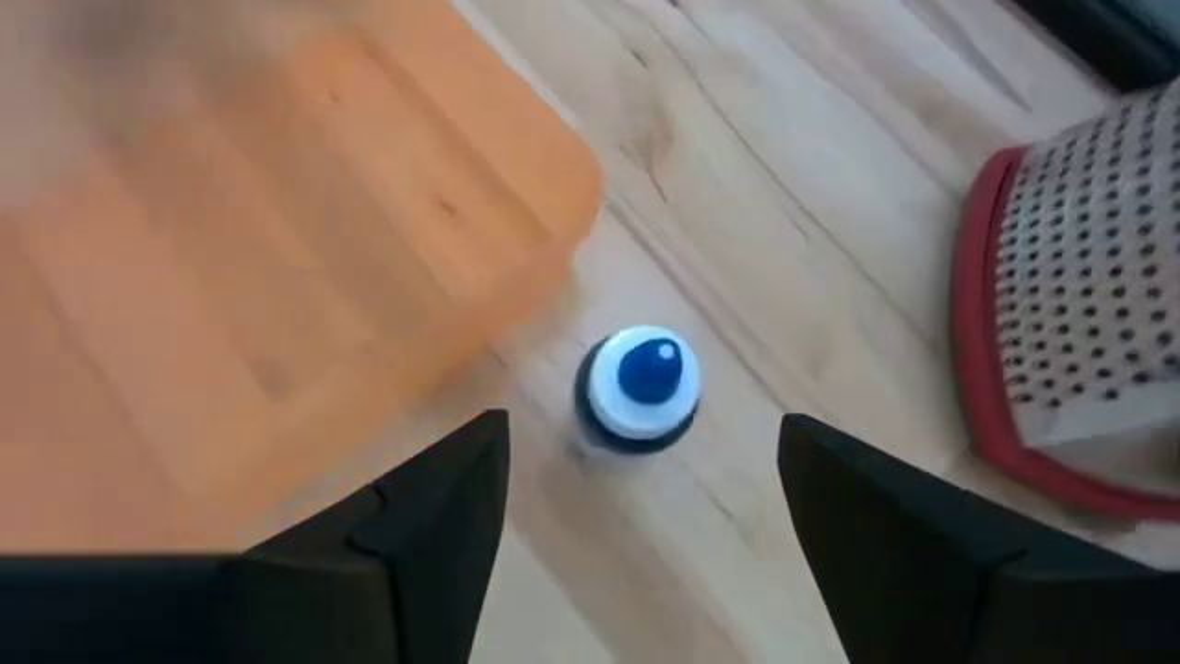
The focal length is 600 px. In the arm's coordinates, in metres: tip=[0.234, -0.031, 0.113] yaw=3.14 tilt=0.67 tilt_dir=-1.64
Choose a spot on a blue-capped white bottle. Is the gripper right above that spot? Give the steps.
Blue-capped white bottle: pixel (640, 386)
Where the gripper would land: (600, 483)
Error right in the image ≈ 0.003 m
Error up in the image ≈ 0.016 m
Image right, in the arm's axes = (cos(yaw), sin(yaw)) = (cos(3.14), sin(3.14)) = (-1.000, 0.002)
Image up, in the arm's axes = (-sin(yaw), cos(yaw)) = (-0.002, -1.000)
Move = error right × image right + error up × image up = 0.003 × (-1.000, 0.002) + 0.016 × (-0.002, -1.000) = (-0.003, -0.016) m
Target = tip + move = (0.234, -0.031) + (-0.003, -0.016) = (0.231, -0.047) m
Length of the move = √((-0.003)² + (-0.016)²) = 0.016 m
Lined up (within 0.02 m)? 0.016 < 0.02, so yes
